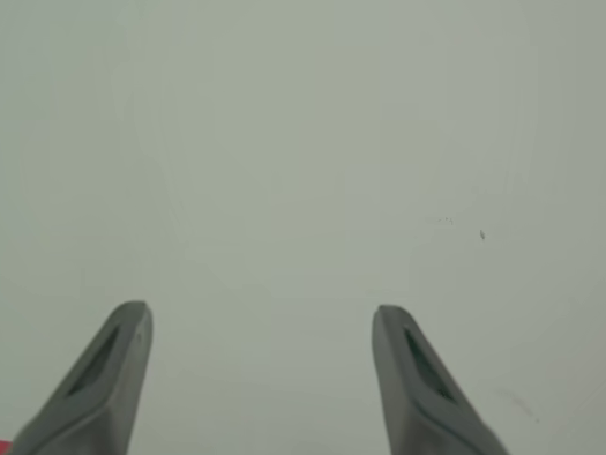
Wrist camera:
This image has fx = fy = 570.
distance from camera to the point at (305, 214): 56 cm
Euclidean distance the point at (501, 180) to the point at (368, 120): 13 cm
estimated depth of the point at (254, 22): 56 cm
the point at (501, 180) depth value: 53 cm
